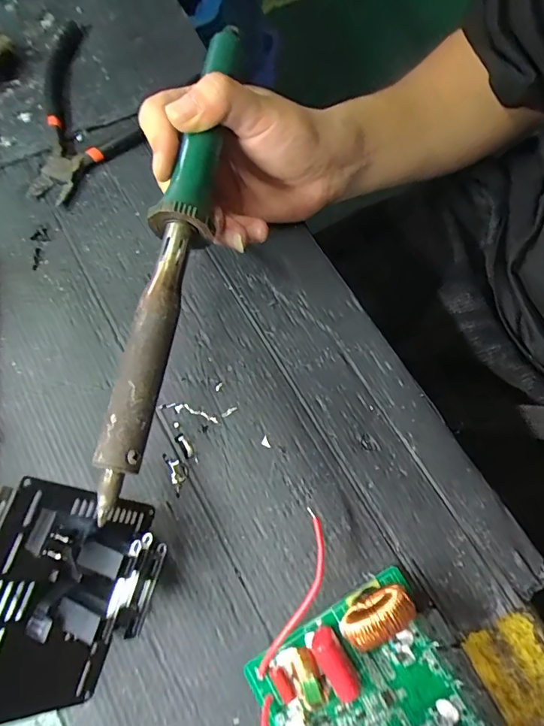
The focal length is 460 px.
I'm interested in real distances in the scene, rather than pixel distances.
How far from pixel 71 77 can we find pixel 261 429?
0.317 metres

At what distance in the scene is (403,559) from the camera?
9.94 inches

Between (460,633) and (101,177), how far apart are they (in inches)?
14.58

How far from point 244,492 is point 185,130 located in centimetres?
19.8

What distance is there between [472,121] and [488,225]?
0.085 meters

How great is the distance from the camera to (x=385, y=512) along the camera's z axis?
0.858ft

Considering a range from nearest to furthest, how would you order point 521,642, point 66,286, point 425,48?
point 521,642, point 66,286, point 425,48

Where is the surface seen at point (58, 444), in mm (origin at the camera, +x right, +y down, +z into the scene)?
(-129, 49, 278)

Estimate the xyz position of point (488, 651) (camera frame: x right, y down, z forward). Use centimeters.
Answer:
(11.2, 15.0, 23.9)

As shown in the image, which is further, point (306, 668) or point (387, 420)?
point (387, 420)

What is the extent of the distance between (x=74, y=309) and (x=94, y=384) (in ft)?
0.182

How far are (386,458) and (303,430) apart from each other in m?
0.051

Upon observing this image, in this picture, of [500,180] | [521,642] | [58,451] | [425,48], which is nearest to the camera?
[521,642]

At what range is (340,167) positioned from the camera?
290 millimetres

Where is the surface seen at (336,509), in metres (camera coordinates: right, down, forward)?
(0.037, 0.083, 0.262)

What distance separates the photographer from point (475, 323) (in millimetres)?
358

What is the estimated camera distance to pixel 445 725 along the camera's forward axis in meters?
0.224

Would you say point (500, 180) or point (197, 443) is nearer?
point (197, 443)

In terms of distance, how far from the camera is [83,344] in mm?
297

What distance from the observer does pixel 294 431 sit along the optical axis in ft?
0.905

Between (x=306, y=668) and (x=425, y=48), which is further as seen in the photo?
(x=425, y=48)

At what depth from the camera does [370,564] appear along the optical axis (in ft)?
0.828

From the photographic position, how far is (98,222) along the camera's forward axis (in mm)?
326
